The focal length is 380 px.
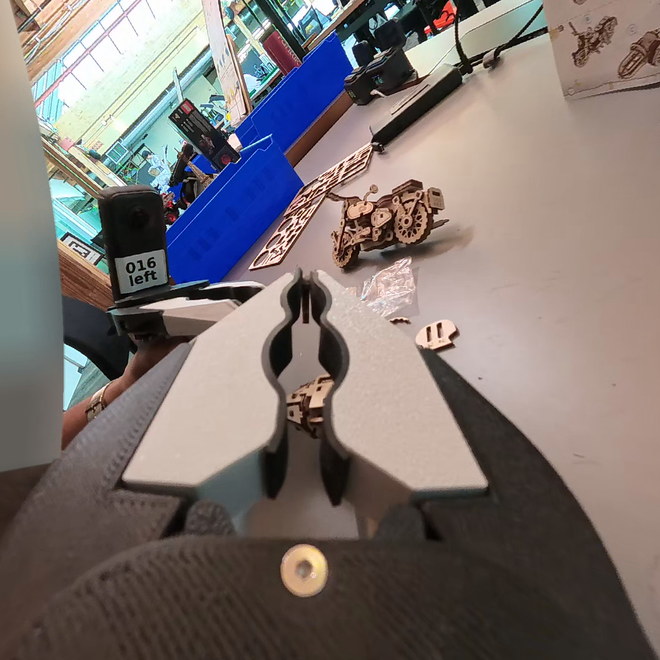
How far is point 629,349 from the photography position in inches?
6.86

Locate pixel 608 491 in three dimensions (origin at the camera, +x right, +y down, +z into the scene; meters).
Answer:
(0.100, 0.058, 0.150)

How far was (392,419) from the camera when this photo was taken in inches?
3.07

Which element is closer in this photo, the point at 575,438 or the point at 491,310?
the point at 575,438

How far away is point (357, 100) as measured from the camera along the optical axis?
75.7 cm

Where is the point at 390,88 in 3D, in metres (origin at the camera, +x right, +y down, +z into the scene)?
(0.106, -0.440, 0.674)

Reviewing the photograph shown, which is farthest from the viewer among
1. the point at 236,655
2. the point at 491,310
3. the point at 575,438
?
the point at 491,310

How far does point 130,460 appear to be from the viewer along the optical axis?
67 mm

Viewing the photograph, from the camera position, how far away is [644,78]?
0.260 m

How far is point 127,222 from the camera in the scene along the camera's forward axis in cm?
27.2

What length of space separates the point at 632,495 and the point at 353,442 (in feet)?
0.426

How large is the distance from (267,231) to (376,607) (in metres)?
0.654

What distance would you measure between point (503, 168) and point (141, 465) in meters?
0.340

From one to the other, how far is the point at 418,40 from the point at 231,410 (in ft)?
10.707

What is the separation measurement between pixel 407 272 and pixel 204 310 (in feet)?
0.537

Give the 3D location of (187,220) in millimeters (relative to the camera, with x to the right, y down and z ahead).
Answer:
(-301, -232, 767)

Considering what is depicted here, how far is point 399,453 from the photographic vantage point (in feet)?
0.235

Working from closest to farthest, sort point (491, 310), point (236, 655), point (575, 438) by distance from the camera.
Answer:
point (236, 655) → point (575, 438) → point (491, 310)

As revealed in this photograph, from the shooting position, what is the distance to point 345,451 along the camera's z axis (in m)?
0.072

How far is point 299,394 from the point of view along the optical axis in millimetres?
225

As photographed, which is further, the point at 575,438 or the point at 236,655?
the point at 575,438

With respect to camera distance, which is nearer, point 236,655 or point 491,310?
point 236,655

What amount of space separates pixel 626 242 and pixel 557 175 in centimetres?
8.8
